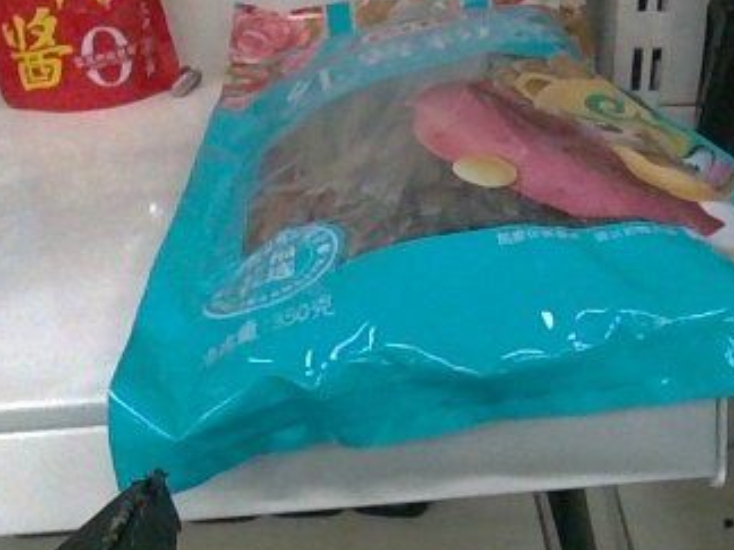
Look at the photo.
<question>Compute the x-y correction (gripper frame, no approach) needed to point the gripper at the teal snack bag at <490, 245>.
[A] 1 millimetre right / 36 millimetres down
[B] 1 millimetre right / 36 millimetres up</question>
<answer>A</answer>
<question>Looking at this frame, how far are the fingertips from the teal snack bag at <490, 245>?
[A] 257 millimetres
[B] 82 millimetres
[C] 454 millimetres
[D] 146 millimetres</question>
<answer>D</answer>
